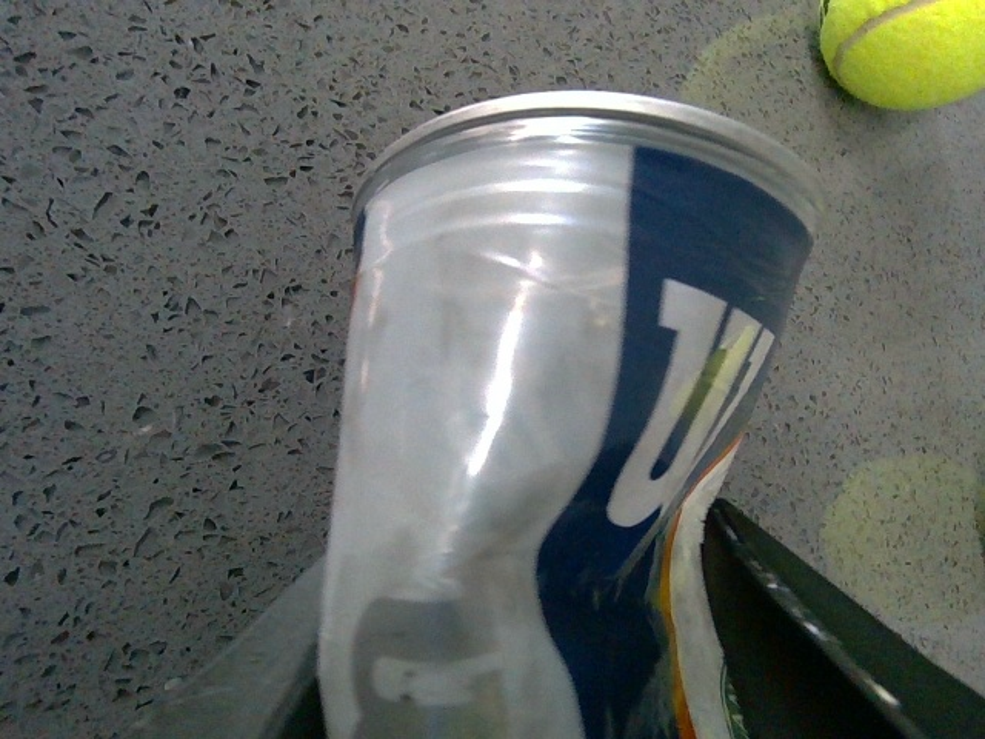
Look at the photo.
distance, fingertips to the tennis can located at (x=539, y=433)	3.5 centimetres
